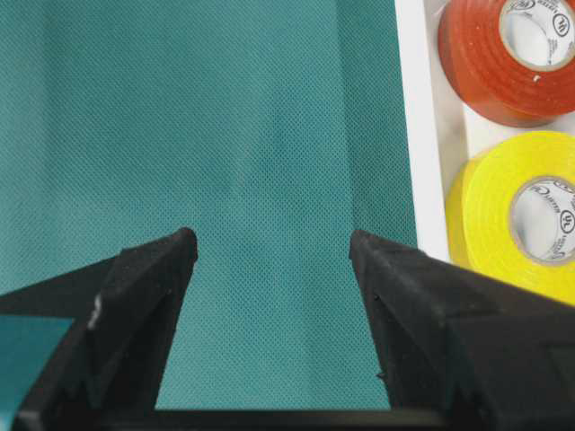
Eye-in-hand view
Point 326,312 is how far from the camera in centimetres?
23.8 centimeters
Please identify which of point 544,92 and point 103,361 is nearest the camera.
Point 103,361
nearer the camera? point 216,93 or point 97,337
Point 97,337
Point 326,312 and point 216,93: distance in centimetres?
10.1 centimeters
Estimate the camera's range to point 115,30. [centimetres]
23.8 centimeters
What's the camera's distance to point 526,257 in centimetres?
23.2 centimeters
Between point 115,30 and point 103,361, how far is it in centimetres?
18.0 centimeters
